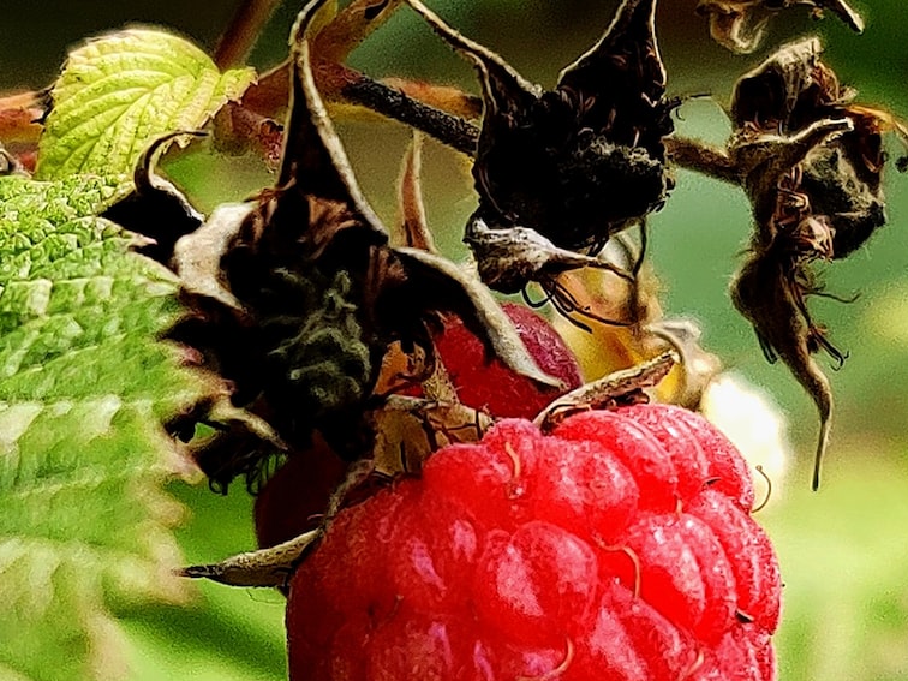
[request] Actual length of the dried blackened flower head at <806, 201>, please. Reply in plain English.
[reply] Roughly 2cm.
